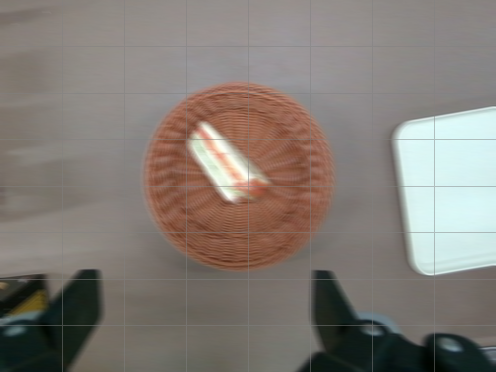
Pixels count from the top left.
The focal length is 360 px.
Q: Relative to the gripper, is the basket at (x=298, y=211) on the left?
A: Nope
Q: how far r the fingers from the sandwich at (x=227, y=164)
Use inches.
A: I estimate 13.8 in.
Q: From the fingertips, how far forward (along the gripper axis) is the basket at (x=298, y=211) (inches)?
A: I'd say 16.4 in.
